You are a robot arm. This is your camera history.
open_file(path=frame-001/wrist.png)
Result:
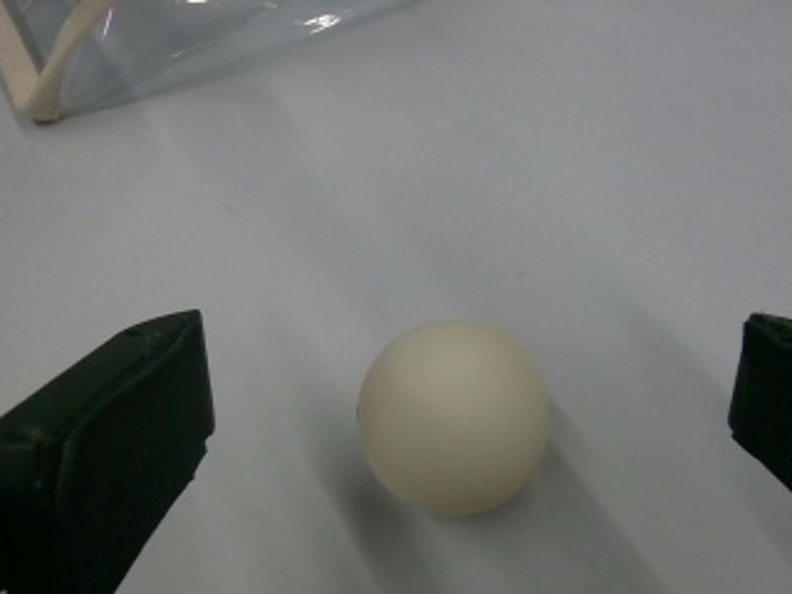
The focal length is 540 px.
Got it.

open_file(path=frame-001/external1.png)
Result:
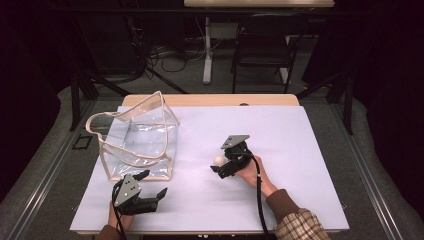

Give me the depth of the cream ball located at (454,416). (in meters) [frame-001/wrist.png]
0.094 m
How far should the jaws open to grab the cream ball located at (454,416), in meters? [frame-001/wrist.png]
0.037 m
